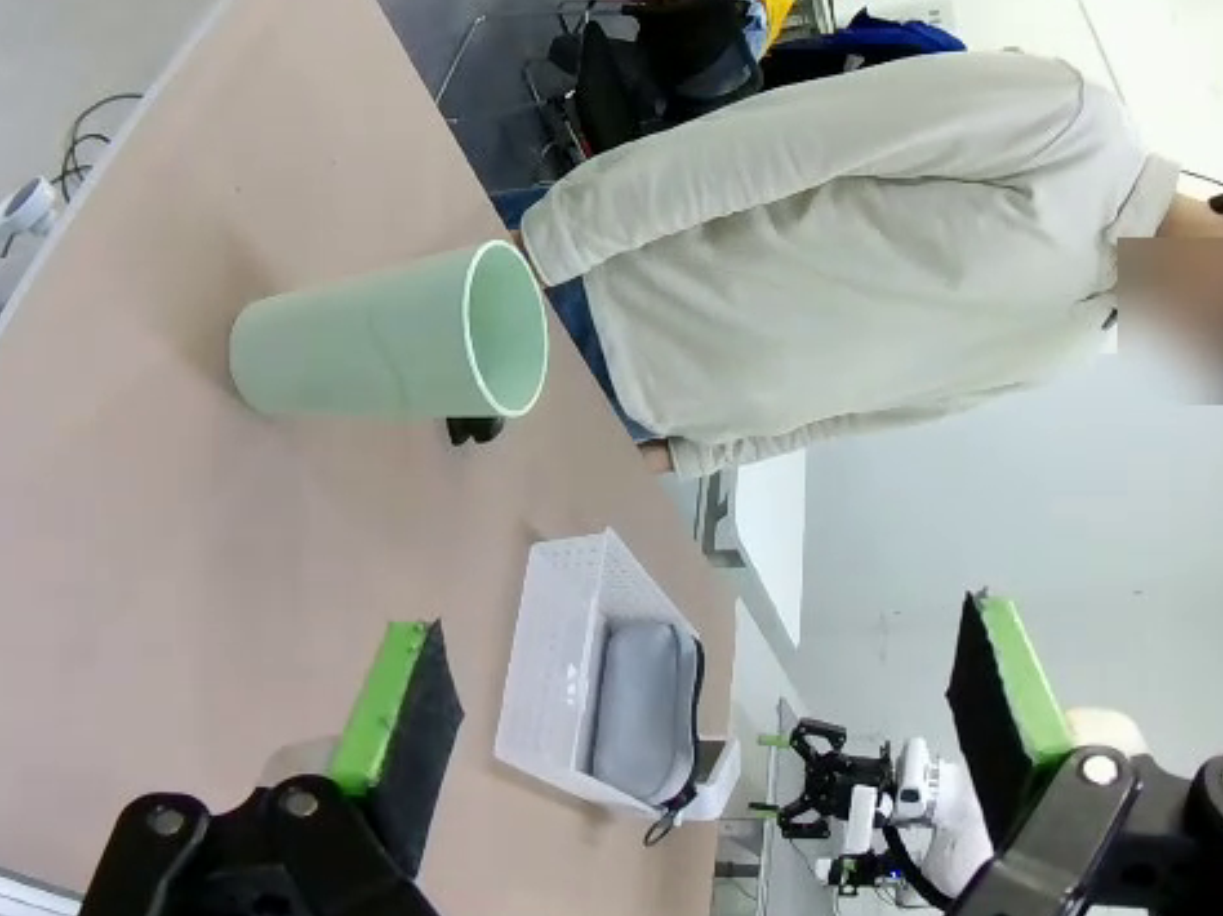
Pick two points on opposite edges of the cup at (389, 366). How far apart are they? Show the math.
Actual size ≈ 7.6 cm
Edge pixels: (387, 269), (391, 419)
Size in pixels = √((391 - 387)² + (419 - 269)²) = 150 px
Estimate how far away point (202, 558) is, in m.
0.441
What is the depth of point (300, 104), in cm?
54.9
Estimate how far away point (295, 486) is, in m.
0.522
